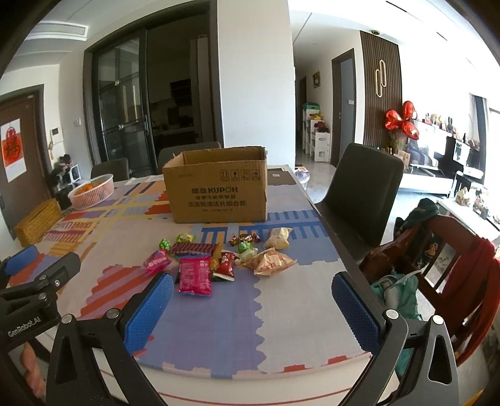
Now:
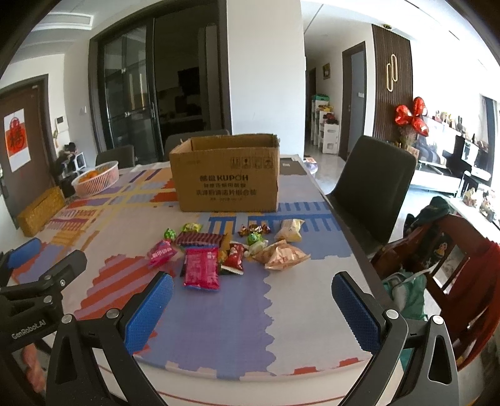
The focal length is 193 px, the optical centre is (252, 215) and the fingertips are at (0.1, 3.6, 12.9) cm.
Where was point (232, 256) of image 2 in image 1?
[223, 264]
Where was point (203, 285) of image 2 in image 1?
[197, 291]
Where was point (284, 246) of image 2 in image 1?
[272, 253]
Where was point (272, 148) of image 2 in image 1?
[260, 161]
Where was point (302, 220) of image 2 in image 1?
[290, 228]
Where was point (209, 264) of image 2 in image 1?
[201, 271]
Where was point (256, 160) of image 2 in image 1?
[244, 173]
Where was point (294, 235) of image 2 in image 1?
[282, 242]
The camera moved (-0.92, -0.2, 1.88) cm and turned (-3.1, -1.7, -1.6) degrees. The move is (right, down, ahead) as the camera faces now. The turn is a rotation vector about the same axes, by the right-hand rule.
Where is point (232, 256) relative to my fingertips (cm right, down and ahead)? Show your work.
In image 1: (223, 264)
Lens distortion: small
With the camera's turn undone = (223, 264) rotated by (3.1, 1.7, 1.6) degrees = (228, 252)
Shift in x = 228 − 232 = -4 px, too small to triangulate
Depth ≈ 29.1 cm
Right of the camera ≈ -3.2 cm
Down from the camera ≈ 6.4 cm
Offset = (right, down, depth) − fingertips = (-3.2, 6.4, 29.1) − (0.1, 3.6, 12.9) = (-3.3, 2.8, 16.2) cm
Would closing now pinch that exact spot? no
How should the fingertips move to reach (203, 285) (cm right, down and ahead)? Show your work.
In image 1: (197, 291)
Lens distortion: small
With the camera's turn undone = (197, 291) rotated by (3.1, 1.7, 1.6) degrees = (202, 277)
Shift in y = 277 − 285 = -8 px, too small to triangulate
Depth ≈ 25.7 cm
Right of the camera ≈ -7.0 cm
Down from the camera ≈ 10.1 cm
Offset = (right, down, depth) − fingertips = (-7.0, 10.1, 25.7) − (0.1, 3.6, 12.9) = (-7.1, 6.5, 12.8) cm
Would closing now pinch that exact spot? no
